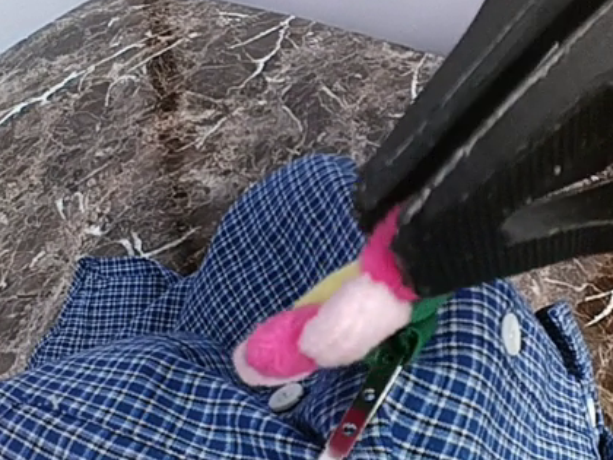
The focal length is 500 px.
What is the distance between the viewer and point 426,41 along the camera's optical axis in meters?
0.61

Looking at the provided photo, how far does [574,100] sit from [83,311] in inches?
11.87

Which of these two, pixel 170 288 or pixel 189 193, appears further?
pixel 189 193

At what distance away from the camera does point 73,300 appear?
29.8 centimetres

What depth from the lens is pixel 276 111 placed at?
44.8 cm

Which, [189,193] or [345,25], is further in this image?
[345,25]

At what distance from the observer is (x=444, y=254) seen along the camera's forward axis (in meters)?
0.07

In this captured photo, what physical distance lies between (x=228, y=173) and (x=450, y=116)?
1.079 feet

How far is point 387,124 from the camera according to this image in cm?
44.5

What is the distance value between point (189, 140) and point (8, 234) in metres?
0.17

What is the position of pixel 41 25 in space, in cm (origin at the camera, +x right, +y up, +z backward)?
(-35.6, 27.0, -56.7)

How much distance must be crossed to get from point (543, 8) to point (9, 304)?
1.111 ft

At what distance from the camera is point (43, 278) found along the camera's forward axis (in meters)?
0.31

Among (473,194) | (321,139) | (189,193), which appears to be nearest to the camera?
(473,194)

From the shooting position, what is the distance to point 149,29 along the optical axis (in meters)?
0.55

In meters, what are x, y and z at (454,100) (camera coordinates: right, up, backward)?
(0.022, 0.020, -0.071)

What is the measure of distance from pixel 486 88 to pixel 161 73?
47.4 cm

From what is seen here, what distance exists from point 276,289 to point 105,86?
1.152 ft

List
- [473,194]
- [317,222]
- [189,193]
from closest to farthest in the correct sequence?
1. [473,194]
2. [317,222]
3. [189,193]

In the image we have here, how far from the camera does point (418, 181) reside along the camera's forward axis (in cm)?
7.6

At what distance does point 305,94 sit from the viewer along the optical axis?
47.0cm

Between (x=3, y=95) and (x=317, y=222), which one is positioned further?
(x=3, y=95)

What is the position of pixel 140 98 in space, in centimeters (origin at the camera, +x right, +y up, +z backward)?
(-16.0, 12.6, -45.4)
